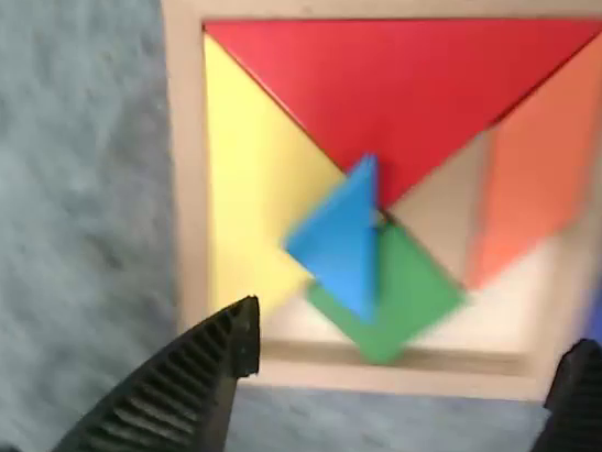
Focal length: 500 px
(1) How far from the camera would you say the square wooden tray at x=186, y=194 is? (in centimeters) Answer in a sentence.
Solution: From the lens, the square wooden tray at x=186, y=194 is about 15 centimetres away.
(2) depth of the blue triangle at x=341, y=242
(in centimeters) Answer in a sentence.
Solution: The distance from the camera to the blue triangle at x=341, y=242 is 14 centimetres.
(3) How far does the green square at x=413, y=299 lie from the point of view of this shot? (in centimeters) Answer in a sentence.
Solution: The distance between the camera and the green square at x=413, y=299 comes out to 15 centimetres.
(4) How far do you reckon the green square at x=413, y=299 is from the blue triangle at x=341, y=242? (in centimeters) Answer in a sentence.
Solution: The real-world distance between the green square at x=413, y=299 and the blue triangle at x=341, y=242 is approximately 3 centimetres.
